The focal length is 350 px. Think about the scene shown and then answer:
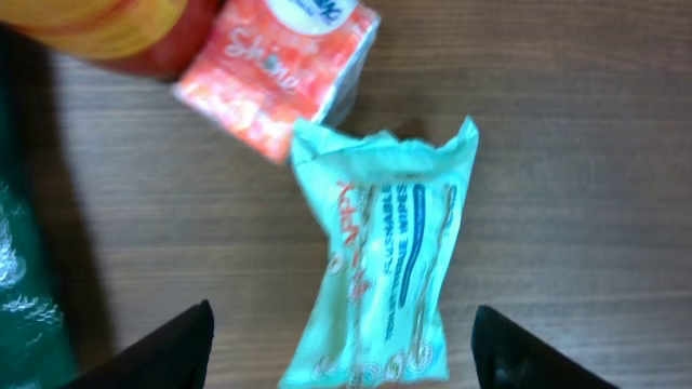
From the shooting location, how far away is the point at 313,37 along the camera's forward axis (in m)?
0.139

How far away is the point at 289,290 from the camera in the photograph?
0.179m

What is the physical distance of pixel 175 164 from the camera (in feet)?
0.548

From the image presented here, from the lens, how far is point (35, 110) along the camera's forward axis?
0.158 metres

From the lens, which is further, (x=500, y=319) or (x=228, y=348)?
(x=228, y=348)

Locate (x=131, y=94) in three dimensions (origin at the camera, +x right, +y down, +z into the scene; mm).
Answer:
(-98, -46, 161)

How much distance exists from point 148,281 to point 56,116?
8.8 cm

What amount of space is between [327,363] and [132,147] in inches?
5.15

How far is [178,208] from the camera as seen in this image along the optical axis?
0.556ft

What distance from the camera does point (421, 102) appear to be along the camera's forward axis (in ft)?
0.568

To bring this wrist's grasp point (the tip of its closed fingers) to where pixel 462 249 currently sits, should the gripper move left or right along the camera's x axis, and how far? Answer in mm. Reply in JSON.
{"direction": "right", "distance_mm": 63}

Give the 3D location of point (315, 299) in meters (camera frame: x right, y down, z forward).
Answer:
(-0.014, 0.055, 0.181)

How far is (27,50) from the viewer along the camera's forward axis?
0.508 ft

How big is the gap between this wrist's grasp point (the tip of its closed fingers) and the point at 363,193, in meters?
0.048

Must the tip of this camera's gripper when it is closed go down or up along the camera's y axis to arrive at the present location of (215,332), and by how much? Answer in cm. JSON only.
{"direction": "down", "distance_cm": 3.6}

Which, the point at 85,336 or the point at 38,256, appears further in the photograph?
the point at 85,336

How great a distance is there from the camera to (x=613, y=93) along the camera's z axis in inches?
7.08

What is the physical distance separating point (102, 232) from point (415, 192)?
0.149 m

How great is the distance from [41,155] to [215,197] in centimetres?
8.1

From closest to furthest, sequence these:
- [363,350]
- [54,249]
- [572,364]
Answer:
1. [572,364]
2. [363,350]
3. [54,249]

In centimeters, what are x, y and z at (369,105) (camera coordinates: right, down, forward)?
(1.3, -4.3, 17.1)

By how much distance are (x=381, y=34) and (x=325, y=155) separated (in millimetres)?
72

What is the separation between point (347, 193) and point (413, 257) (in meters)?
0.035

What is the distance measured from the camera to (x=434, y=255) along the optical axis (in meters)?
0.138

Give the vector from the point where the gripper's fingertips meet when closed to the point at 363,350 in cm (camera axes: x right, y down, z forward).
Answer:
(0.8, 2.5, 3.7)

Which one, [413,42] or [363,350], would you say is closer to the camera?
[363,350]

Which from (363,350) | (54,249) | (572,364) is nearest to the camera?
(572,364)
